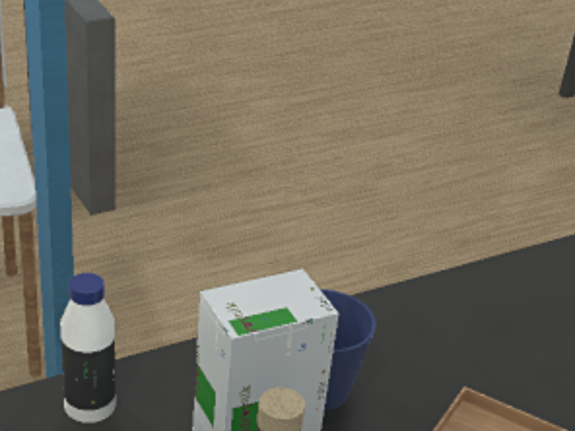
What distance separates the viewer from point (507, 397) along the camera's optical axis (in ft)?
3.565

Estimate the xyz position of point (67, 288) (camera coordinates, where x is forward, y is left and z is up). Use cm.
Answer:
(197.7, 39.5, -13.0)

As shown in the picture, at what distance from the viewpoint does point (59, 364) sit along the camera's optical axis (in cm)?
206.2

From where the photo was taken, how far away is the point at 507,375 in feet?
3.653

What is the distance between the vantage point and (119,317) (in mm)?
2606

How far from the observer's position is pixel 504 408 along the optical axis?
105.2 centimetres

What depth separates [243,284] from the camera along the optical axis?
894mm

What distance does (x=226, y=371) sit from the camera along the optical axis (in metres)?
0.861

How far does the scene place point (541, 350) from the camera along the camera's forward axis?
115.2cm

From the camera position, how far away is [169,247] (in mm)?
2862
